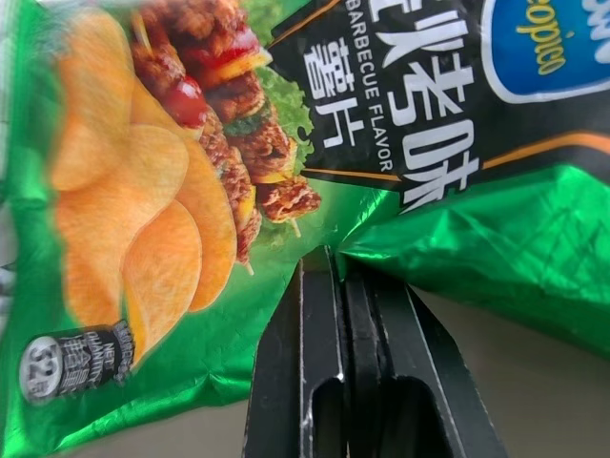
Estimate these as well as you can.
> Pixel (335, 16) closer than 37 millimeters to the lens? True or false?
false
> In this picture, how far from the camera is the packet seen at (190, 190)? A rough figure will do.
The packet seen at (190, 190) appears at a camera distance of 108 millimeters.
